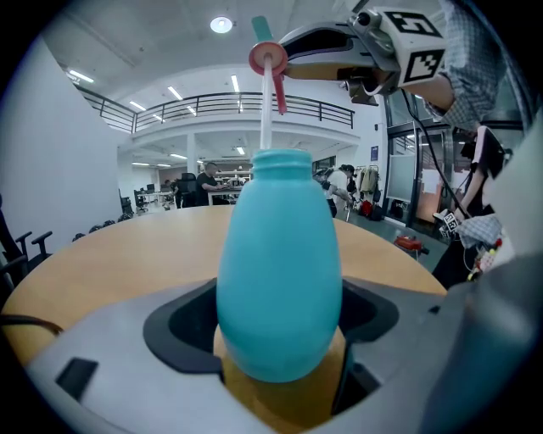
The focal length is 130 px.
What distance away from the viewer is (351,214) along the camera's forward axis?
11.279ft

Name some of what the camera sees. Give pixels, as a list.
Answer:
- bottle (281, 280)

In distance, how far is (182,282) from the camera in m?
0.15
